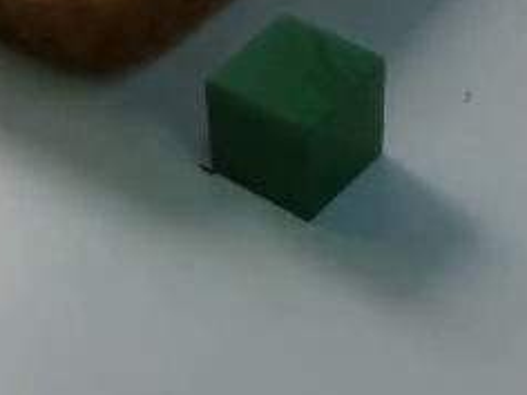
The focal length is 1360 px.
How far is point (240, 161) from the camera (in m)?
0.536
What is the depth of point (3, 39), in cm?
61.8
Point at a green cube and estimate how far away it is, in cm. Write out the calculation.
Location: (298, 97)
Opposite edges: (254, 191), (337, 38)
Apparent size = sqrt((337 - 254)^2 + (191 - 38)^2) = 174 px
Real size ≈ 6.7 cm
Depth = focal length * real size / apparent size = 1360 * 6.7 / 174 = 52.4 cm
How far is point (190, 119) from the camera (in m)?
0.577
